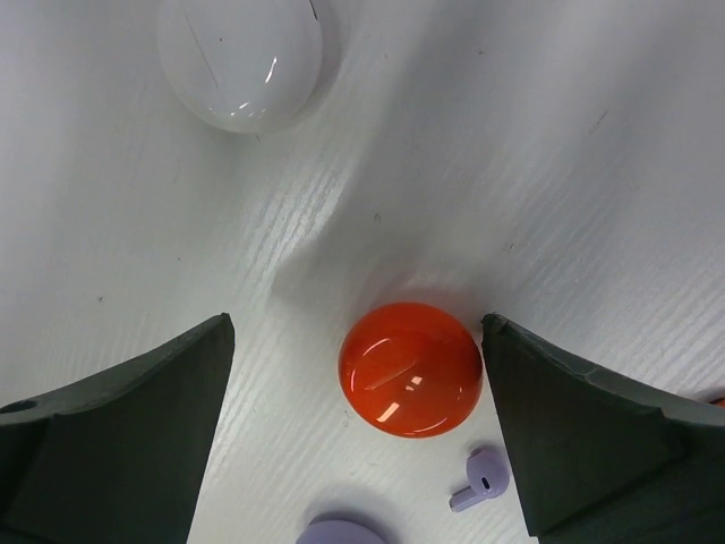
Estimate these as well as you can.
Out of the spot at pixel (28, 453) and the spot at pixel (485, 434), closest to the camera is the spot at pixel (28, 453).
In this image, the depth of the spot at pixel (250, 152) is roughly 149 mm.
Between the spot at pixel (373, 297) and the spot at pixel (216, 113), the one more in the foreground is the spot at pixel (216, 113).
In this image, the depth of the spot at pixel (318, 156) is roughly 144 mm.
